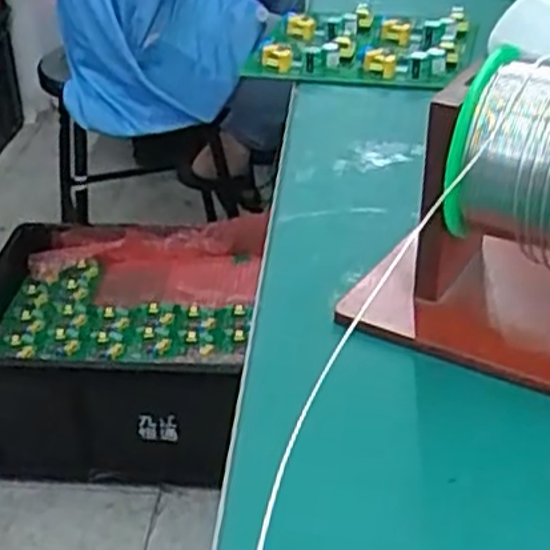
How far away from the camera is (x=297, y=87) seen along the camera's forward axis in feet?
1.85

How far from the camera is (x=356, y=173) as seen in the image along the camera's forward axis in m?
0.45

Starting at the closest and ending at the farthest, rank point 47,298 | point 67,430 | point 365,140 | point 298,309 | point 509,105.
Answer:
point 509,105, point 298,309, point 365,140, point 67,430, point 47,298

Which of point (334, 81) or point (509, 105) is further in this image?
point (334, 81)

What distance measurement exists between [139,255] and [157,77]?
0.932 ft

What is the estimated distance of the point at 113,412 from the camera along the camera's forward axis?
3.939 ft

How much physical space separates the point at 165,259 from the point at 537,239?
44.83 inches

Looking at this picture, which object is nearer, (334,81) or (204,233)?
(334,81)

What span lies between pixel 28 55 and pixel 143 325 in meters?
1.34

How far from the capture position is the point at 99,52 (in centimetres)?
137.7

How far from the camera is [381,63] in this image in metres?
0.56

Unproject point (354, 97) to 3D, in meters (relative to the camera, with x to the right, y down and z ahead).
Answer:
(0.049, -0.109, 0.552)

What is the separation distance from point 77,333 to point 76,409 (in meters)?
0.12

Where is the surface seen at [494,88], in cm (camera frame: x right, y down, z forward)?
(7.4, -6.2, 30.1)

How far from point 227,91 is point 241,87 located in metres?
0.03

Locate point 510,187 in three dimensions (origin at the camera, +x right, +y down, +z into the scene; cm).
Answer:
(8.1, -3.0, 30.5)

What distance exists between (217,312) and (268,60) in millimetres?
736

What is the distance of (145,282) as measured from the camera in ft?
4.79

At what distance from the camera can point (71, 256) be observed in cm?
142.9

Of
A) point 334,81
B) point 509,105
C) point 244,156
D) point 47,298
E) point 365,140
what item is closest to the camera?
point 509,105

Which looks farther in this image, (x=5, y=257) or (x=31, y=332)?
(x=5, y=257)

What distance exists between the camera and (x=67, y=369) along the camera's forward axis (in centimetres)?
118.1

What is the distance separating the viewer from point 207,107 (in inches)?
53.05
